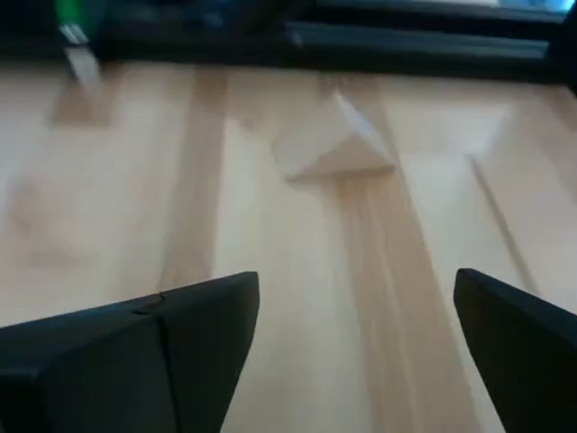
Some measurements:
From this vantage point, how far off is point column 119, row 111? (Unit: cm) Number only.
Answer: 20.2
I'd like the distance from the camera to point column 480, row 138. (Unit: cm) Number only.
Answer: 20.8
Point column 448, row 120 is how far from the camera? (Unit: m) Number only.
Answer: 0.216
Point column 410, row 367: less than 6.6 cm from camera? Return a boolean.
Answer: False
